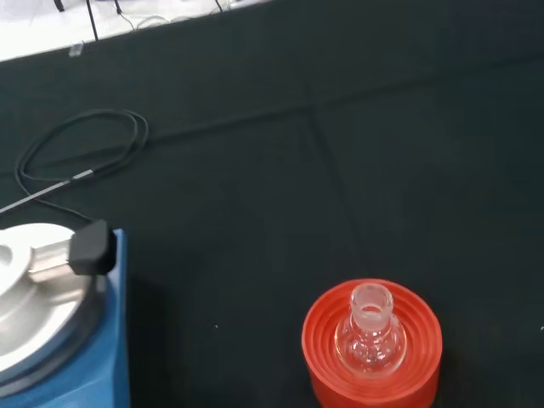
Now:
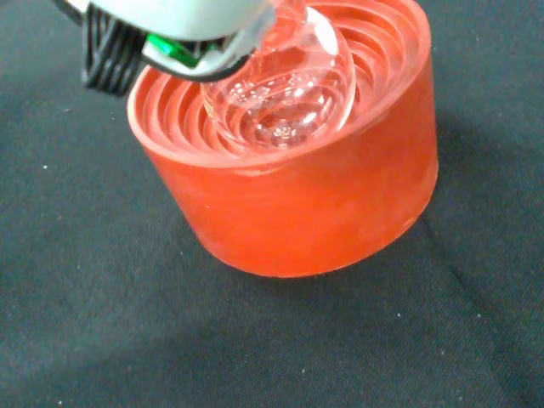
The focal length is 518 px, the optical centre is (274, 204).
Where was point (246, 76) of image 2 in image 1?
[359, 342]
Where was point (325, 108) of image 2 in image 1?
[392, 360]
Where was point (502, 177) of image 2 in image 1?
[466, 393]
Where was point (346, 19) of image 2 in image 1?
[402, 305]
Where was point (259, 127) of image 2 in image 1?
[361, 363]
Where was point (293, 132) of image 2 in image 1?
[376, 367]
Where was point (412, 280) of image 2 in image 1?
out of view
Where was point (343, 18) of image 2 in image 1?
[401, 304]
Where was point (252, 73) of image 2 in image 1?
[362, 342]
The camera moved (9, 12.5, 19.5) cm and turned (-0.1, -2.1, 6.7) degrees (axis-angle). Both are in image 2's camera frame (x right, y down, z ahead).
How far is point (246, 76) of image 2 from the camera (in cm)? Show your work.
Same point in image 1: (359, 342)
Lens distortion: small
Without the rotation = (359, 342) rotated by (0.1, 2.1, -6.7) degrees = (394, 330)
Shift in y = 330 - 76 = 254 px
Pixels from centre = 330 - 204 = 126 px
Depth = (focal length * move down - pixels from centre * move ahead) / shift = (518 * 12.5 - 126 * 19.5) / 254 = (6475 - 2457) / 254 = 4018 / 254 = 15.8 cm
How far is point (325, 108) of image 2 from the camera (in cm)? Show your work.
Same point in image 1: (392, 360)
Lens distortion: small
Without the rotation = (392, 360) rotated by (0.1, 2.1, -6.7) degrees = (430, 344)
Shift in y = 344 - 108 = 236 px
Pixels from centre = 344 - 204 = 140 px
Depth = (focal length * move down - pixels from centre * move ahead) / shift = (518 * 12.5 - 140 * 19.5) / 236 = (6475 - 2730) / 236 = 3745 / 236 = 15.9 cm
